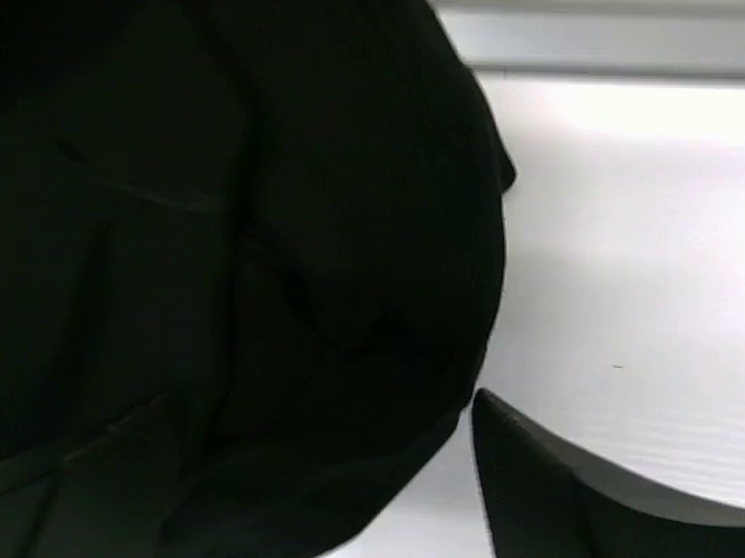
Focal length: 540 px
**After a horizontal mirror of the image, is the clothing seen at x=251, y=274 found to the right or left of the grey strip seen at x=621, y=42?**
right

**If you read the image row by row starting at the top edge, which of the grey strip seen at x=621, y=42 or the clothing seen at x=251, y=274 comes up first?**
the grey strip

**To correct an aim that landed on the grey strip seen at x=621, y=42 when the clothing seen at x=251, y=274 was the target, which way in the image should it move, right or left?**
left

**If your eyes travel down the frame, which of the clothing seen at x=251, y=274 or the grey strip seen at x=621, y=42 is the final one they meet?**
the clothing

